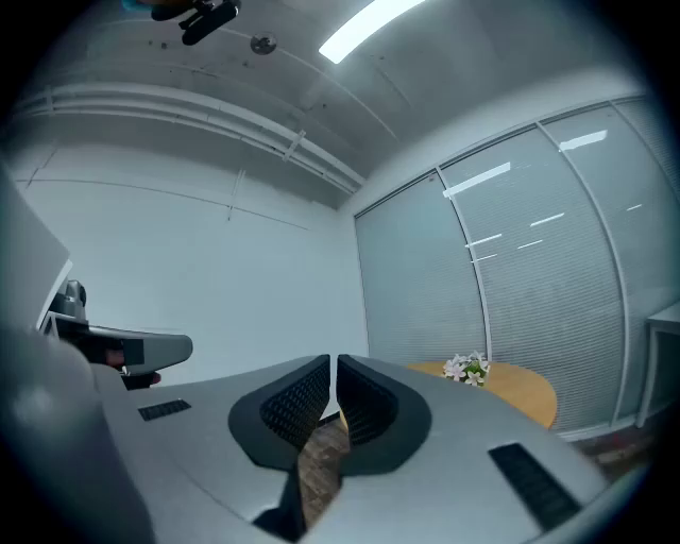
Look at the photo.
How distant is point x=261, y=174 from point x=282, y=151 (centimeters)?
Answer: 38.4 centimeters.
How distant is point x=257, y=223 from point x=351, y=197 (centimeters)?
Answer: 121.7 centimeters.
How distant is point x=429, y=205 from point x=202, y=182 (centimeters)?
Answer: 203.1 centimeters.
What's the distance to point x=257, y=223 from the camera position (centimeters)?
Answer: 132.7 centimeters.
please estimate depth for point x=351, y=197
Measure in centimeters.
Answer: 195.9 centimeters.
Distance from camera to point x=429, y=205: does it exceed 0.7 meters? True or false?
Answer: True.
